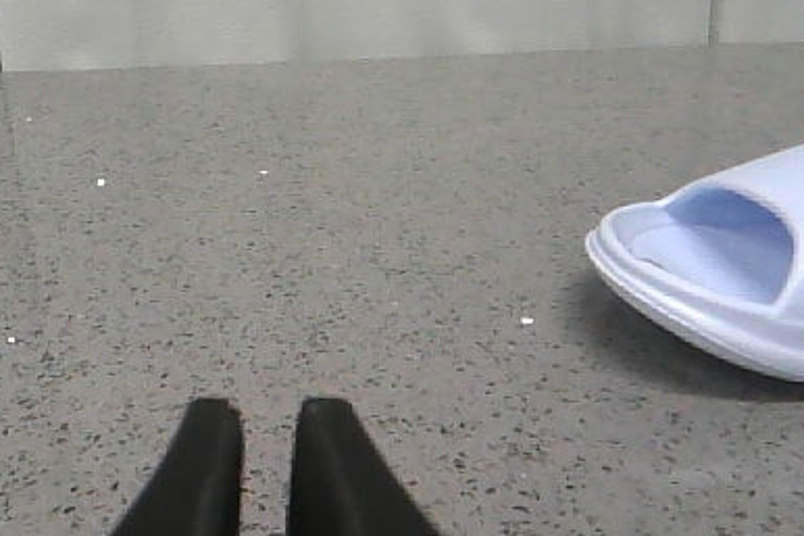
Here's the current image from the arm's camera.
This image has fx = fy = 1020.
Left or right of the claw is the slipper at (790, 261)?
Right
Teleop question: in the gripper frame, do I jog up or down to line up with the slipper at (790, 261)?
Down
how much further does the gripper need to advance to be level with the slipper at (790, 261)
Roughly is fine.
About 18 centimeters
